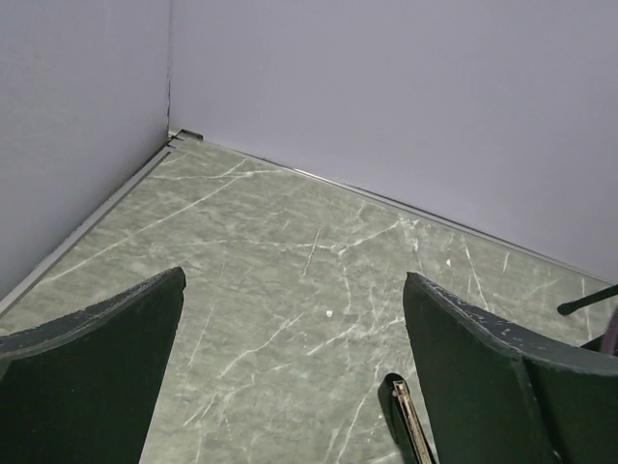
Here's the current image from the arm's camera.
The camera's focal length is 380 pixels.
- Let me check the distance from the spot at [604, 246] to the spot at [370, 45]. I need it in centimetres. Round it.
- 57 centimetres
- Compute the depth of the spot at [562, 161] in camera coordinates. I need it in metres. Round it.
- 0.61 metres
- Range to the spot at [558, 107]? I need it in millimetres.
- 565 millimetres
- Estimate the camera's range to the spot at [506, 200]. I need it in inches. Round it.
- 27 inches
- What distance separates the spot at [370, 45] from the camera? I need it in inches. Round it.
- 22 inches
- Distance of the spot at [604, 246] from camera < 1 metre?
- yes
